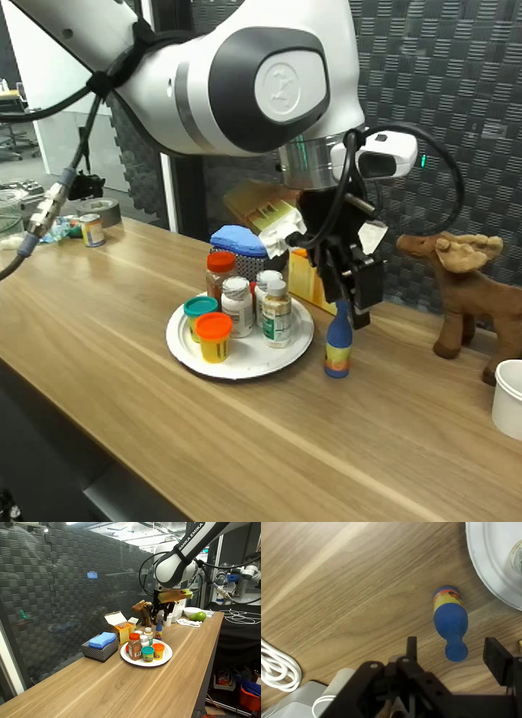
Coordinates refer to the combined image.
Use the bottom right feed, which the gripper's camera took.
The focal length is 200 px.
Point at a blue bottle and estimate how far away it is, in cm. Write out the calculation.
Position in the image: (450, 620)
Edges: (434, 624), (468, 623)
Size in the image = sqrt((468 - 434)**2 + (624 - 623)**2) = 34 px
Real size ~ 3.0 cm
Depth = focal length * real size / size in the image = 200 * 3.0 / 34 = 17.6 cm
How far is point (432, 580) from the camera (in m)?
0.235
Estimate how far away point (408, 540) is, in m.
0.215
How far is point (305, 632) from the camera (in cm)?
28.4
